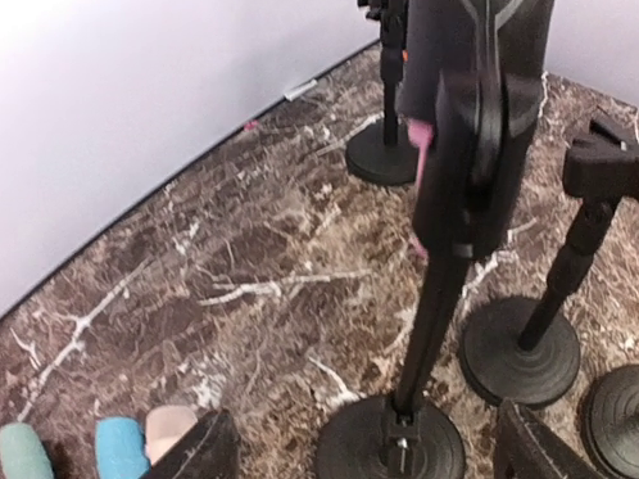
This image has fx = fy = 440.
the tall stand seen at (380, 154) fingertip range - 44 cm
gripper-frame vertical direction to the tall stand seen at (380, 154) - down
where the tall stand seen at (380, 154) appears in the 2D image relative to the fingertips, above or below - above
